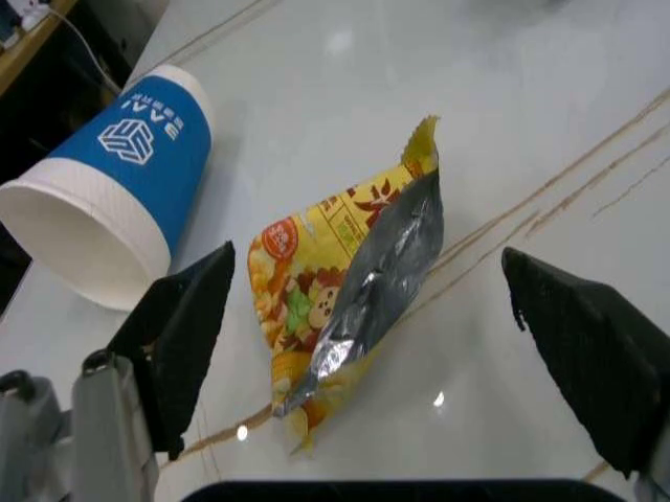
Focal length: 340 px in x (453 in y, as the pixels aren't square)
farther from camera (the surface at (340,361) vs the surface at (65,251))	the surface at (65,251)
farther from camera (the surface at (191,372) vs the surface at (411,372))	the surface at (411,372)
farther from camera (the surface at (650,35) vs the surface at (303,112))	the surface at (303,112)
